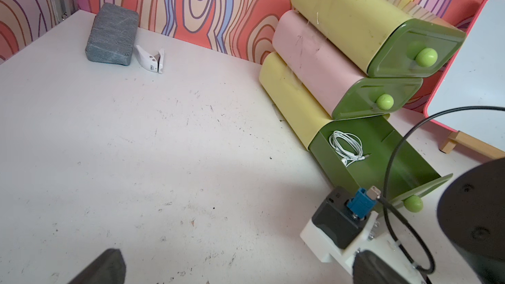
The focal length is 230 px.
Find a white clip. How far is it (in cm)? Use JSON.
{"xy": [150, 62], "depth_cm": 40.7}
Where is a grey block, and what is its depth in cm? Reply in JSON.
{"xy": [109, 48], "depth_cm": 38.3}
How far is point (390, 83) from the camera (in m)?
0.338
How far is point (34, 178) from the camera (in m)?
0.240
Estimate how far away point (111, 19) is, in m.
0.433
